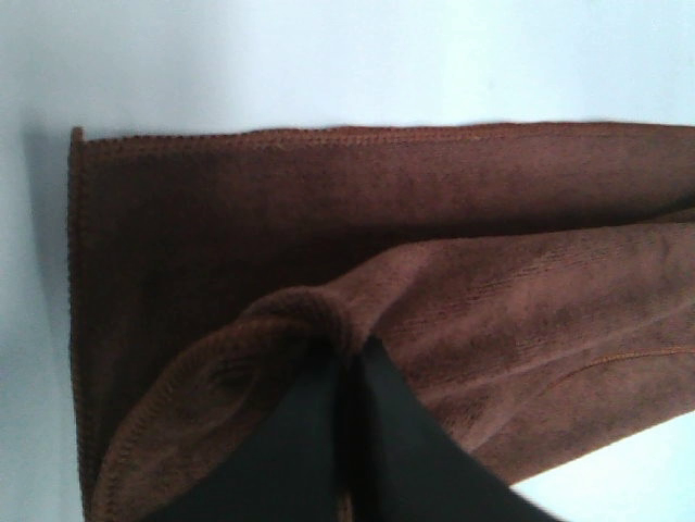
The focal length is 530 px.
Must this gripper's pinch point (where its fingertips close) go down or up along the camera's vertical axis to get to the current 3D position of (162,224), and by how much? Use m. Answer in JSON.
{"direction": "up", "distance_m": 0.035}

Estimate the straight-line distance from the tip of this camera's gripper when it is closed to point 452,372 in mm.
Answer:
52

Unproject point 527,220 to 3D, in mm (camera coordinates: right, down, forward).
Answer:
(72, -7, 212)

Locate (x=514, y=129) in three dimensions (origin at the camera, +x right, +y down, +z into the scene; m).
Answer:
(0.064, -0.041, 0.204)

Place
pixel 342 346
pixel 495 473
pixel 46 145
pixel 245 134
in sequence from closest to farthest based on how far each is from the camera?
pixel 342 346
pixel 46 145
pixel 245 134
pixel 495 473

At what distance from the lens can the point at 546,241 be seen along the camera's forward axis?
0.189 metres

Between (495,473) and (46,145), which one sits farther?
(495,473)

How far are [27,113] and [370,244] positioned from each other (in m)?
0.102

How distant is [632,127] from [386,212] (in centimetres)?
13.2

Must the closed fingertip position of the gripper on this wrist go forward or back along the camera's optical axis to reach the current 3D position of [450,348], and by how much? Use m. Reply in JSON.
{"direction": "forward", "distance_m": 0.037}

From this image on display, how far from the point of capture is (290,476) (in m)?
0.068

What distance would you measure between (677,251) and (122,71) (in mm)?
228

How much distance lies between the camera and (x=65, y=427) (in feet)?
0.459

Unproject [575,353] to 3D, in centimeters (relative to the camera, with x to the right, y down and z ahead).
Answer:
(9.4, 4.8, 22.2)

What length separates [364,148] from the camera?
0.173 meters

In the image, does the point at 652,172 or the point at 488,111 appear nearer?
the point at 488,111

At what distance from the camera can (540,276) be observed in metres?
0.184

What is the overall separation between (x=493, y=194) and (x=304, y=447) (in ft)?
0.485

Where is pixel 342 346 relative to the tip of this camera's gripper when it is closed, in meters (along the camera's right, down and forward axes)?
(-0.001, -0.009, -0.010)

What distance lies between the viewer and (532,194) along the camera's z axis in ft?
0.696

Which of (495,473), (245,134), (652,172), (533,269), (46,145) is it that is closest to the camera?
(46,145)

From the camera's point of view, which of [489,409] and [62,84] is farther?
[489,409]

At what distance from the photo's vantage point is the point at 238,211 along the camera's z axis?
15.5cm

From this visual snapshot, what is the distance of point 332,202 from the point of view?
17.0cm

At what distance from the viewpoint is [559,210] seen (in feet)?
0.722

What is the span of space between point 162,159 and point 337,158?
53 mm

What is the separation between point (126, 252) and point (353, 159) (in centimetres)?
7.3
